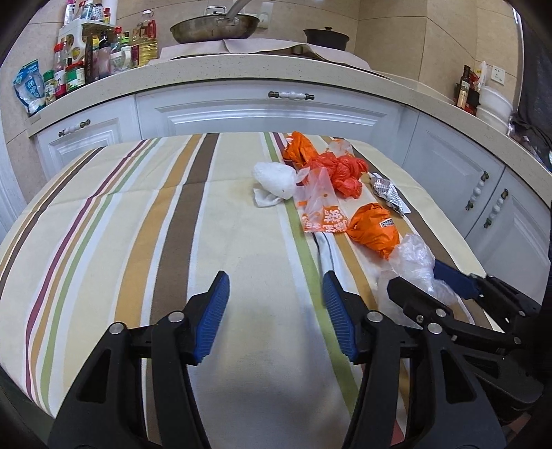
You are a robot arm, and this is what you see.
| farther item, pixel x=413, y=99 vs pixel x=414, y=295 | Pixel x=413, y=99 |
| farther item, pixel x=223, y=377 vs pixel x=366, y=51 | Pixel x=366, y=51 |
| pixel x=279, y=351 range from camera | 4.8 inches |
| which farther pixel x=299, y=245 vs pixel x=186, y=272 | Pixel x=299, y=245 |
